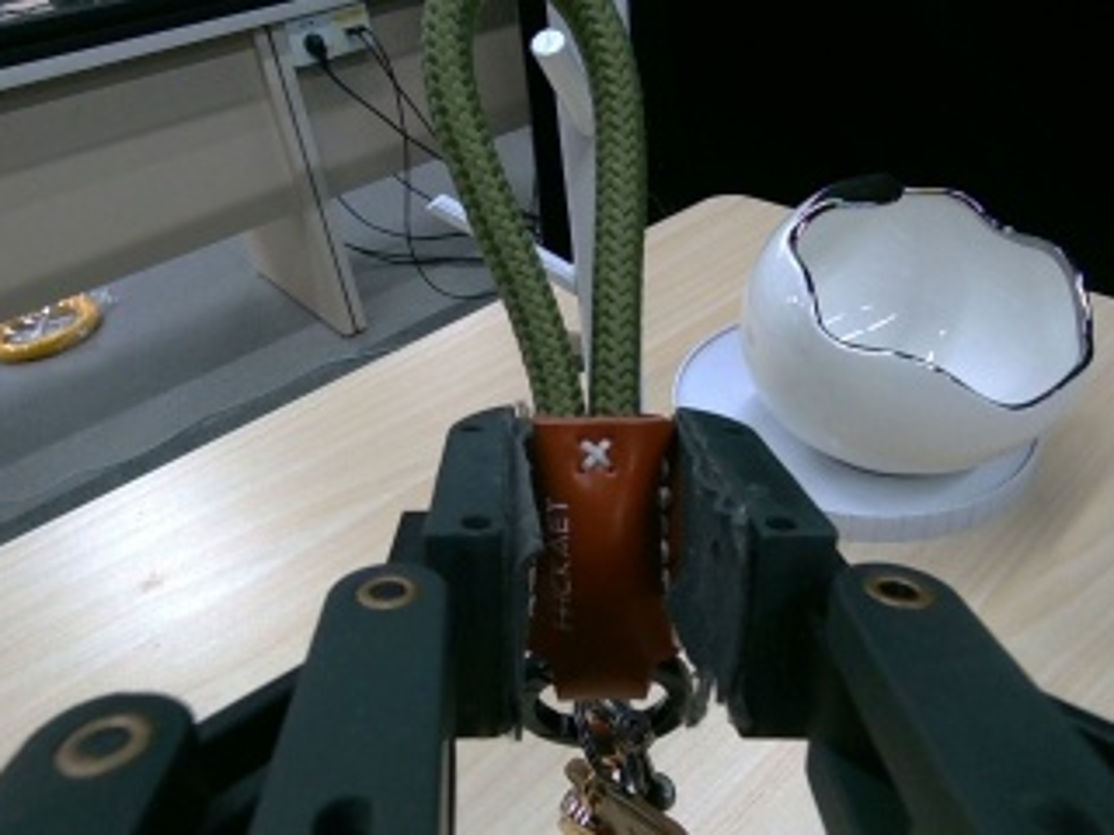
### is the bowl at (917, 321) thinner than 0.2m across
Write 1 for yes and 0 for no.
1

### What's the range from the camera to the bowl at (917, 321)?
34.4cm

